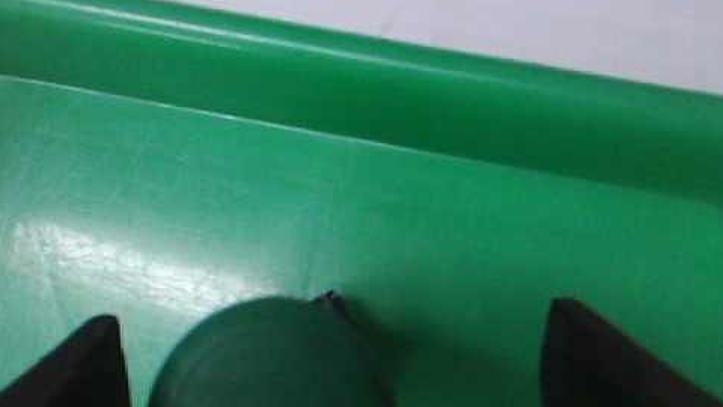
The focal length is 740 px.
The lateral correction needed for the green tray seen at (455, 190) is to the right.
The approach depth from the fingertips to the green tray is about 0.07 m.
